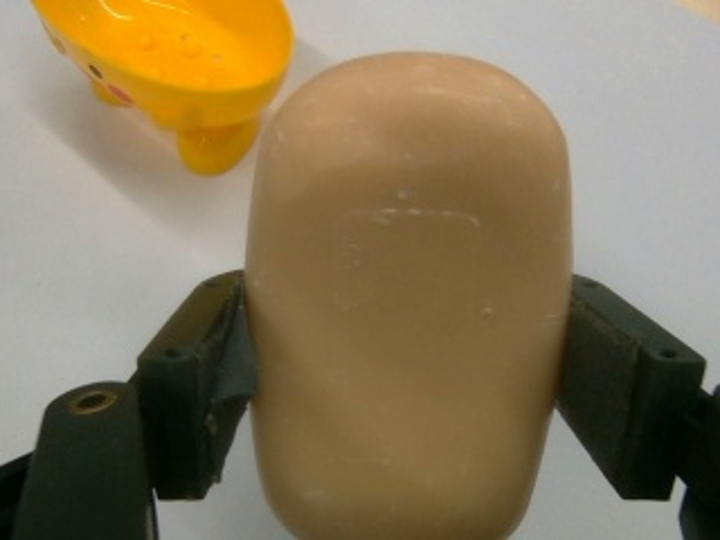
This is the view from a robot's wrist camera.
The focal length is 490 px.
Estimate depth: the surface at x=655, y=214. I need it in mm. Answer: 227
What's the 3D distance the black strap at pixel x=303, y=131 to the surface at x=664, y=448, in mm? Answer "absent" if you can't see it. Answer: absent
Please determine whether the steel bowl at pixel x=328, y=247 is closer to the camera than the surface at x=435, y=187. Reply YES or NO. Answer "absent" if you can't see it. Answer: absent
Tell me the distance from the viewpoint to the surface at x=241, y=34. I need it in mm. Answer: 213
